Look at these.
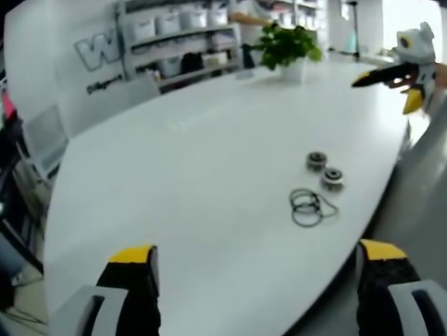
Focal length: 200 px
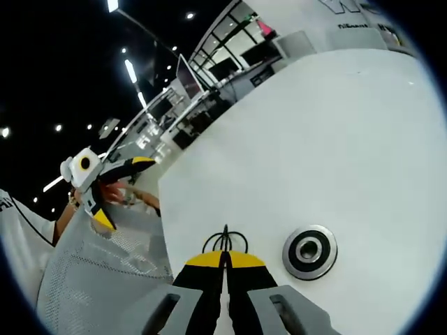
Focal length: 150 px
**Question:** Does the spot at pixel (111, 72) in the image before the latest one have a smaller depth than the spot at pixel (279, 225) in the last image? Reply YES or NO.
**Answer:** NO

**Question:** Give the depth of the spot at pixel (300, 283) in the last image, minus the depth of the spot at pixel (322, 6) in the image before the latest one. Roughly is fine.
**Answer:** -2.8 metres

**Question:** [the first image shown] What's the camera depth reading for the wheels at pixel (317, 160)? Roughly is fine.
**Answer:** 0.3 metres

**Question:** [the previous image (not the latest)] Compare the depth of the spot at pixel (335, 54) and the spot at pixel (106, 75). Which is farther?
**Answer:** the spot at pixel (106, 75)

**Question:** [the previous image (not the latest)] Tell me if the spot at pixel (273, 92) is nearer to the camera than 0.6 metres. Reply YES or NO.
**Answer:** NO

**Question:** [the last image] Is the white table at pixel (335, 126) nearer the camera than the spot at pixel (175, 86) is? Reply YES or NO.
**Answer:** YES

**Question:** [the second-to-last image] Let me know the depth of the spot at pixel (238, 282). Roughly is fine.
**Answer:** 0.2 metres

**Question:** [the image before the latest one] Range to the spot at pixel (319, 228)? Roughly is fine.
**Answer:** 0.2 metres

